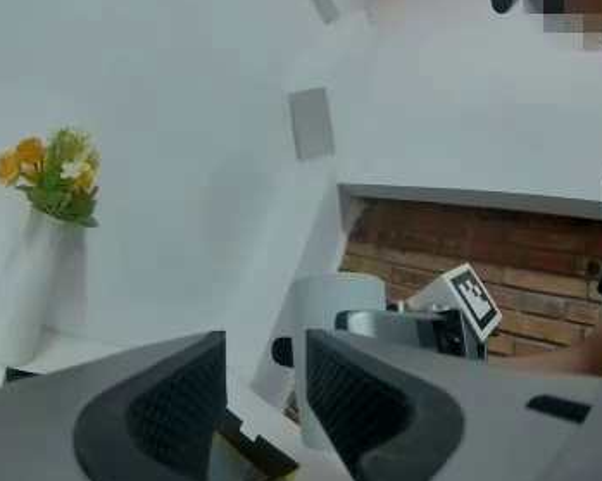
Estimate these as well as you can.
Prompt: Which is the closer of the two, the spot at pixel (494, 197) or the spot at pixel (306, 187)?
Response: Going with the spot at pixel (494, 197).

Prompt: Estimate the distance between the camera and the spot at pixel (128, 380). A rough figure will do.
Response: 65 mm.

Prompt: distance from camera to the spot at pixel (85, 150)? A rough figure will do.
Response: Approximately 268 mm.

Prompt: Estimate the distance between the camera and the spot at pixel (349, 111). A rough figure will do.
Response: About 814 mm from the camera.

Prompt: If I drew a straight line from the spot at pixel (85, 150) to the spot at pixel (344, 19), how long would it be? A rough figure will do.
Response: Around 1068 mm, point to point.

